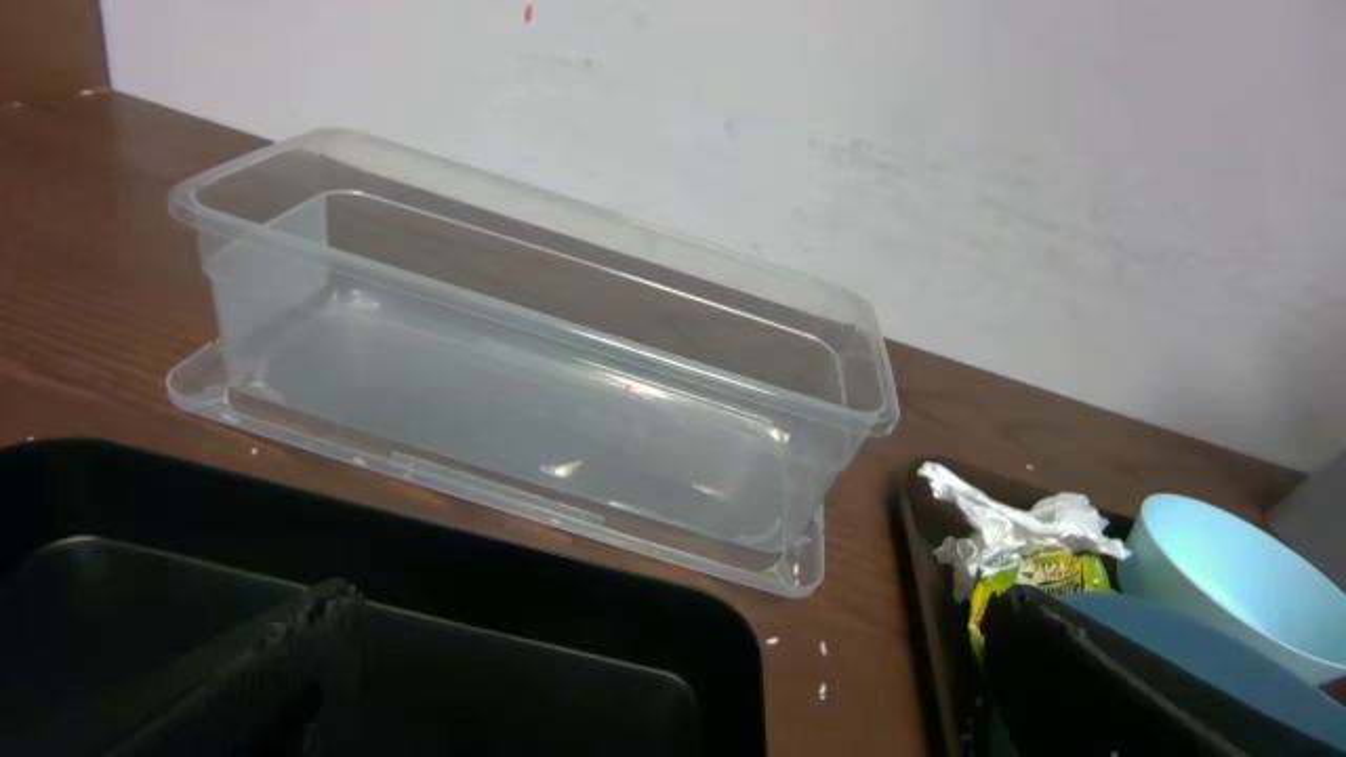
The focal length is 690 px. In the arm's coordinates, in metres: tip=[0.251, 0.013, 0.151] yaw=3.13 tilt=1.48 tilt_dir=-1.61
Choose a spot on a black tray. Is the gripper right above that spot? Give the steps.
Black tray: at (421, 629)
Where the gripper would land: below the picture
Error right in the picture ≈ -0.053 m
Error up in the picture ≈ 0.105 m
Picture right, in the arm's axes = (cos(yaw), sin(yaw)) = (cos(3.13), sin(3.13)) = (-1.000, 0.012)
Picture up, in the arm's axes = (-sin(yaw), cos(yaw)) = (-0.012, -1.000)
Move = error right · picture right + error up · picture up = -0.053 · (-1.000, 0.012) + 0.105 · (-0.012, -1.000) = (0.052, -0.106) m
New position = tip + move = (0.251, 0.013) + (0.052, -0.106) = (0.303, -0.093) m
Length of the move = √(0.052² + (-0.106)²) = 0.118 m
Lined up (within 0.02 m)? 0.118 ≥ 0.02, so no
